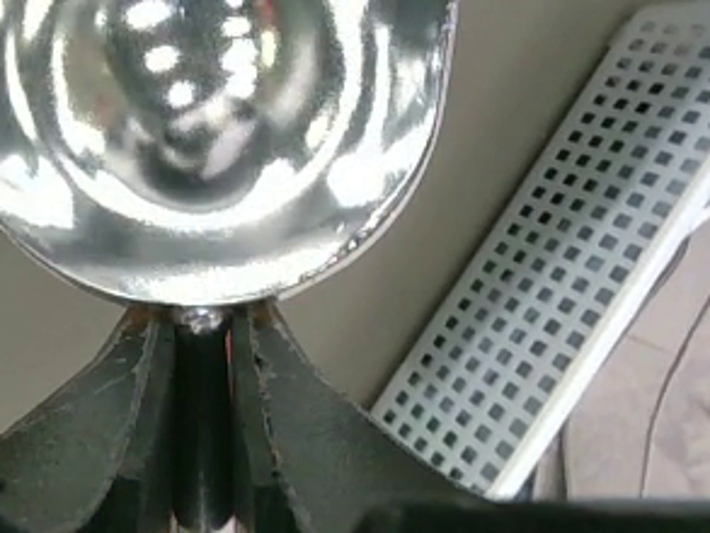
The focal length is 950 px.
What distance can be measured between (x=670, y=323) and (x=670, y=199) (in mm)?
83

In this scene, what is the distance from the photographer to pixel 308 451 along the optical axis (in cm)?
8.6

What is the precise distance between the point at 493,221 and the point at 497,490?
0.15 metres

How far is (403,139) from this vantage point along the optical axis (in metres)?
0.12

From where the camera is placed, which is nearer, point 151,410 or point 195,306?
point 151,410

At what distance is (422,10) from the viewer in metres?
0.11

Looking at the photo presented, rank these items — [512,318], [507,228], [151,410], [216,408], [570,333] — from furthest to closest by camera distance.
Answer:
1. [507,228]
2. [512,318]
3. [570,333]
4. [216,408]
5. [151,410]

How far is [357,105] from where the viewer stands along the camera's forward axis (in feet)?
0.38

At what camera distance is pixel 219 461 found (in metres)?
0.12

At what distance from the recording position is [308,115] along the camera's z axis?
0.371 ft

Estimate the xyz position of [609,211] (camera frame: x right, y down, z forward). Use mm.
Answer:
(106, -24, 415)

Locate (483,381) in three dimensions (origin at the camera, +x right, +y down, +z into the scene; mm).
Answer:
(53, 48, 421)

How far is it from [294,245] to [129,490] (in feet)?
0.16

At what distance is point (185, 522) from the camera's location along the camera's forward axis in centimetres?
11.8

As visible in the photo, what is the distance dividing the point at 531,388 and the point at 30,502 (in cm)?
34.4

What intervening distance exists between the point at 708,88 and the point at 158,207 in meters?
0.35

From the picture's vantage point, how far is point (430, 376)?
1.469ft

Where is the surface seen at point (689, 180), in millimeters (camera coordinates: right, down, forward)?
(131, -35, 392)

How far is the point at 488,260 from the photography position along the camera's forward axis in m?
0.46

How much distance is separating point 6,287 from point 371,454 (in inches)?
10.57

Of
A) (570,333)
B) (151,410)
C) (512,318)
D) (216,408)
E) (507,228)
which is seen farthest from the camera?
(507,228)

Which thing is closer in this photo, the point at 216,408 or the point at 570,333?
the point at 216,408

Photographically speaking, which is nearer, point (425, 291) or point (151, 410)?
point (151, 410)
